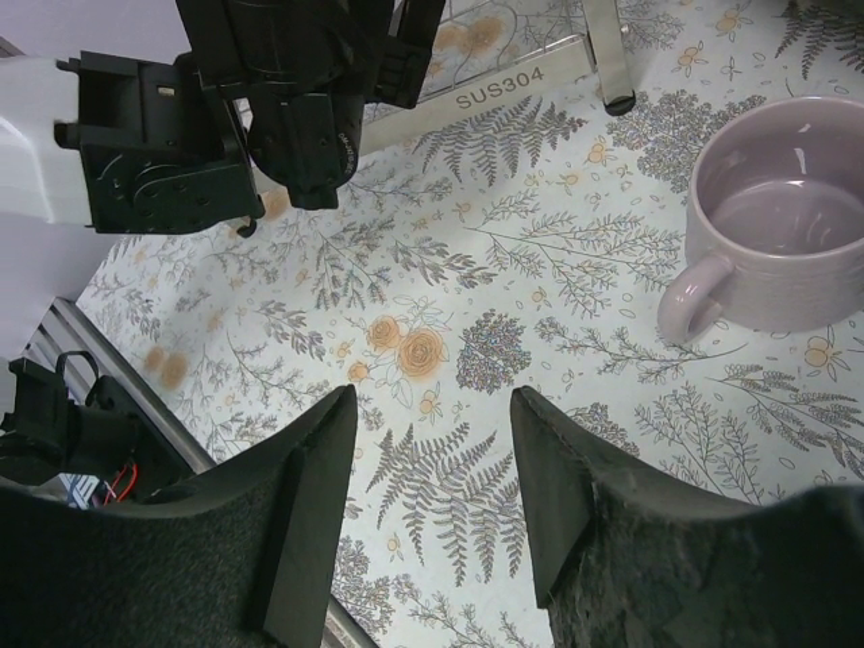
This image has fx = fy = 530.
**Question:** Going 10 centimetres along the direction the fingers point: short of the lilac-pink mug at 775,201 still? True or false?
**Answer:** true

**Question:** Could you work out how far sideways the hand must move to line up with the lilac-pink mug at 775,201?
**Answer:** 210 millimetres right

